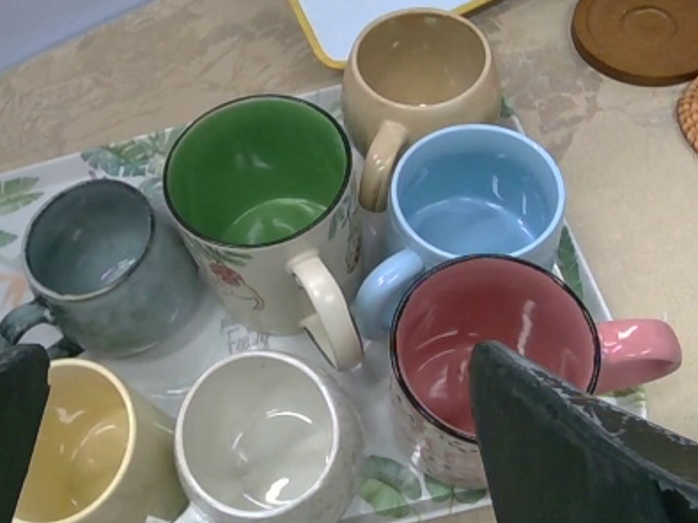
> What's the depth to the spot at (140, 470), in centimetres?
Depth: 32.4 centimetres.
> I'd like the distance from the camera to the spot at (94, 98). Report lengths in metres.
The depth is 0.558 metres.
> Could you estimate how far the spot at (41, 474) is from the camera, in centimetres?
The spot at (41, 474) sits about 35.9 centimetres away.
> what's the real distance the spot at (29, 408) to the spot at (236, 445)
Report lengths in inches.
I get 10.7 inches.
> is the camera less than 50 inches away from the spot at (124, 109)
yes
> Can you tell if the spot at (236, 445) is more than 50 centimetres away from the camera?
no
